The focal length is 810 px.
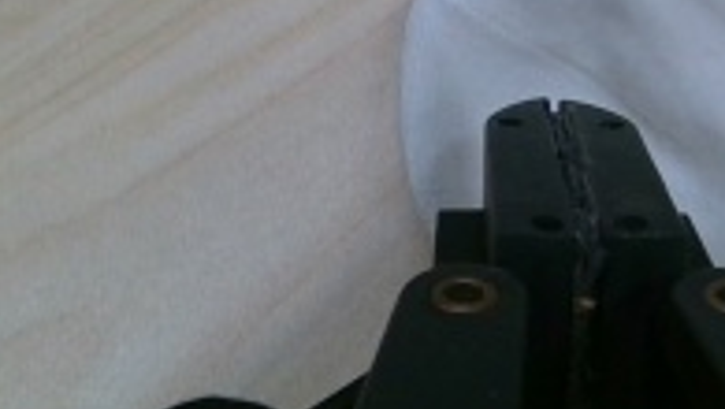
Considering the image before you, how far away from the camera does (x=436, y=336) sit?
0.07 m

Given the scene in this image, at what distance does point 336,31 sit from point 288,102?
0.01 metres

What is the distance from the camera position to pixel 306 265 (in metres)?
0.12

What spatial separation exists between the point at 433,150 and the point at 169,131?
0.135ft

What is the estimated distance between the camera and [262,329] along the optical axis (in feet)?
0.37

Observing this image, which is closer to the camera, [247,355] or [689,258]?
[689,258]

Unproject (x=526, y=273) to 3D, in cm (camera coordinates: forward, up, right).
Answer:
(7.6, -0.6, 1.6)

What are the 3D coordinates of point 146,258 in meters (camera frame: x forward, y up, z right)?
(0.119, -0.007, -0.029)

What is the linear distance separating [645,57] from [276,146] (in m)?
0.06

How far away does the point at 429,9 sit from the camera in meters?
0.12

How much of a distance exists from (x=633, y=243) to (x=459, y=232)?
0.75 inches

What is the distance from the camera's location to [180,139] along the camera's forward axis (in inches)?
4.90

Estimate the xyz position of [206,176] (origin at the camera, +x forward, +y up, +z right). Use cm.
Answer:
(12.2, 0.4, -2.2)

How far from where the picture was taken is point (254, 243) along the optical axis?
0.385ft

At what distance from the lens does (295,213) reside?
11.8 cm

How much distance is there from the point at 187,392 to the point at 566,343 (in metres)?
0.06

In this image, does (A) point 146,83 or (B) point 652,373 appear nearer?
(B) point 652,373

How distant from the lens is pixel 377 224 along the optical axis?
11.6 centimetres

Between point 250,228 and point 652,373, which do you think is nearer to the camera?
point 652,373

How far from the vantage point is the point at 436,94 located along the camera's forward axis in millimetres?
109
